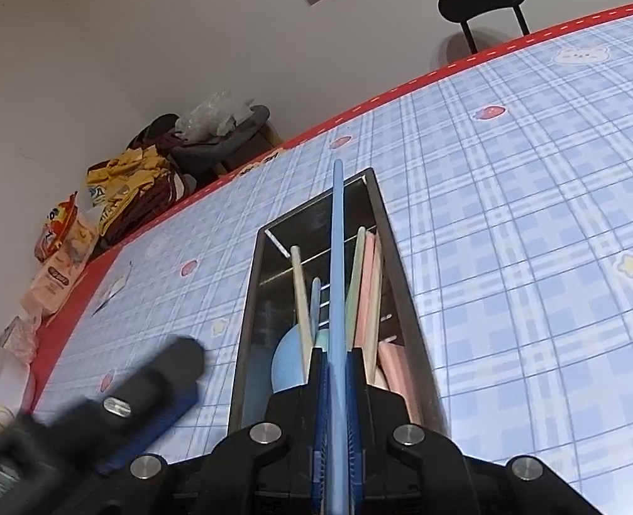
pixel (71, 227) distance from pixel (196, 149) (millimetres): 406
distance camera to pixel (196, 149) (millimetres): 1020
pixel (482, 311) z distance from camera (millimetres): 178
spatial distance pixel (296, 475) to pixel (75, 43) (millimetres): 1567
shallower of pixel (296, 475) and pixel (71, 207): pixel (296, 475)
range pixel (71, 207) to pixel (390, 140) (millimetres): 802
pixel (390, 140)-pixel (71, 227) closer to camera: pixel (390, 140)
